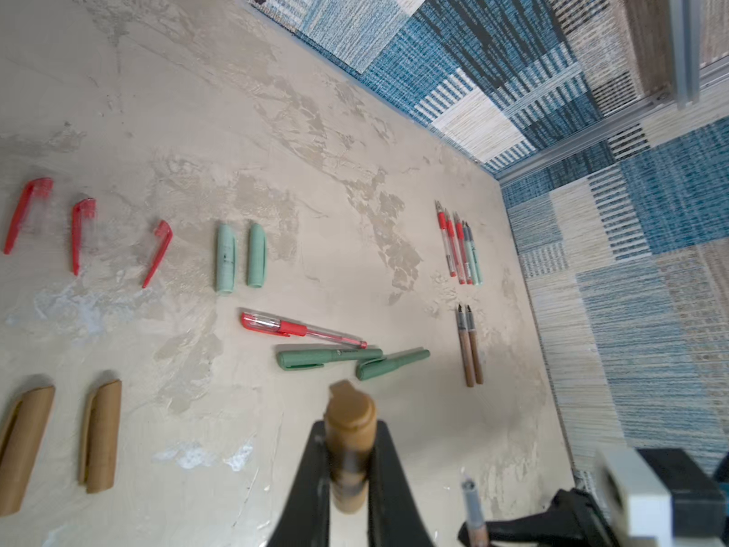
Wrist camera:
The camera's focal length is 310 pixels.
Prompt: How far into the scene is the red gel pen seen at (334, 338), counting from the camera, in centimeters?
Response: 33.2 cm

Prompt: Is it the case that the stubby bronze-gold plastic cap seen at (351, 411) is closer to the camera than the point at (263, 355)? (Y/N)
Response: Y

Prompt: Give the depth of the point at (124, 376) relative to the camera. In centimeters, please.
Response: 20.5 cm

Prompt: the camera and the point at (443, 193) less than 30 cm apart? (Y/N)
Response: N

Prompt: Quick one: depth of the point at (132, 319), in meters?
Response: 0.216 m

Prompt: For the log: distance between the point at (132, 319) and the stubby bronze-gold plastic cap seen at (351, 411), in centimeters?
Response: 21.7 cm

